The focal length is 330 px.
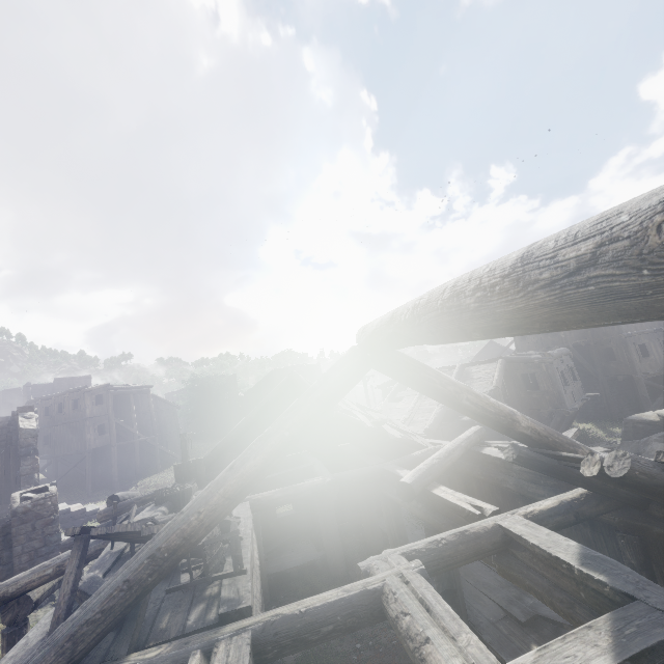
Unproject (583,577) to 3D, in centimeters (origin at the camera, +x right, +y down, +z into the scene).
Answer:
(275, 269, 363)

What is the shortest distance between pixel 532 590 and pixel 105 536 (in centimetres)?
605

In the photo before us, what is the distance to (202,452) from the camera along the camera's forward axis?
42.2 metres

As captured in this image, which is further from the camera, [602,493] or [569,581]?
[602,493]

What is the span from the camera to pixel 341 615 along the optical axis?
3.81m

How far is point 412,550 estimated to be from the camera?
4680mm

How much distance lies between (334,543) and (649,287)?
1171 cm

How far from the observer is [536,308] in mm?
1485

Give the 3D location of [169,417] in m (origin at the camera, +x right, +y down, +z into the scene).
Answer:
(-20.05, 10.57, 41.00)

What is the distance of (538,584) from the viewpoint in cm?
427

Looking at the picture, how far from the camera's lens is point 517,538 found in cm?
458

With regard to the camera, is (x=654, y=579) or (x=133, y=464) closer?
(x=654, y=579)

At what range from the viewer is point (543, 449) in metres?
4.82

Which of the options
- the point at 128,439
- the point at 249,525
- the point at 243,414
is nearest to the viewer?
the point at 249,525

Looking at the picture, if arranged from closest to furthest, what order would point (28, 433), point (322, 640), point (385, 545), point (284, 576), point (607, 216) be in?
point (607, 216) < point (322, 640) < point (284, 576) < point (385, 545) < point (28, 433)

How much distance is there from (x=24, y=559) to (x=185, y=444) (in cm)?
645

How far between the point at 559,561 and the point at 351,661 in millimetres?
5763

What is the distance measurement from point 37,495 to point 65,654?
13711 mm

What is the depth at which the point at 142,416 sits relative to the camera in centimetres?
3769

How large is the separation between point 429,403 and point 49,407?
36.0 meters

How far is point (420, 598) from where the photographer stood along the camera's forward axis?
12.1 feet

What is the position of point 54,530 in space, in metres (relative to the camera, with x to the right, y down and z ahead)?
(-10.56, 7.56, 12.63)

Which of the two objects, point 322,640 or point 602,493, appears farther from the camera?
point 602,493
